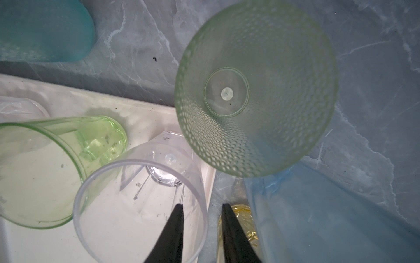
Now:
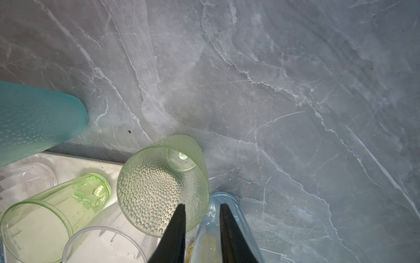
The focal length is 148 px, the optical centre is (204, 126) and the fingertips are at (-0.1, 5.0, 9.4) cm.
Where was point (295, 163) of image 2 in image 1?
[365, 112]
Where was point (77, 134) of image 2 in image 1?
[80, 59]
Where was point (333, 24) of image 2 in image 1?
out of view
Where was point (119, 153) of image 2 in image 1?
[140, 89]
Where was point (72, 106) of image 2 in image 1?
[74, 11]
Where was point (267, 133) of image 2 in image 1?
[338, 69]
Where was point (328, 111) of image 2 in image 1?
[418, 43]
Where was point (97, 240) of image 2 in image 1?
[117, 196]
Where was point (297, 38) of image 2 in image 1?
out of view
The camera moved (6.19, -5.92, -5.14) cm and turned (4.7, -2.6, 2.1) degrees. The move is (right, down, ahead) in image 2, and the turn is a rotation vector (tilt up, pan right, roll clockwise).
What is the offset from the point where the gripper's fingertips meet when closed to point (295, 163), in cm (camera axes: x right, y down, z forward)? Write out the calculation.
Match in image 1: (365, 112)
Lens distortion: small
Corrected for the turn = (365, 112) rotated by (-4.7, 2.6, -2.1) degrees = (379, 117)
Parallax in x = 379 - 295 = 84 px
Pixels from centre = 379 - 204 = 175 px
Depth = (focal length * move right - pixels from centre * move ahead) / parallax = (148 * 6.19 - 175 * (-5.14)) / 84 = (916.12 - (-899.5)) / 84 = 1815.62 / 84 = 21.6 cm
Right of the camera: about 13.2 cm
Down from the camera: about 5.1 cm
Offset = (right, down, depth) - fingertips = (13.2, 5.1, 21.6) - (-0.1, 5.0, 9.4) = (13.3, 0.1, 12.2) cm
Between the fingers? no
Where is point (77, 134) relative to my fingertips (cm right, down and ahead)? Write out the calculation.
Match in image 1: (80, 59)
Lens distortion: small
Corrected for the turn = (80, 59) rotated by (-4.7, 2.6, -2.1) degrees = (93, 79)
Parallax in y = 79 - 134 = -55 px
Pixels from centre = 79 - 126 = -47 px
Depth = (focal length * move down - pixels from centre * move ahead) / parallax = (148 * (-5.92) - (-47) * (-5.14)) / (-55) = (-876.16 - 241.58) / (-55) = -1117.74 / (-55) = 20.3 cm
Right of the camera: about -17.6 cm
Down from the camera: about 1.0 cm
Offset = (right, down, depth) - fingertips = (-17.6, 1.0, 20.3) - (-0.1, 5.0, 9.4) = (-17.5, -4.0, 10.9) cm
Between the fingers? no
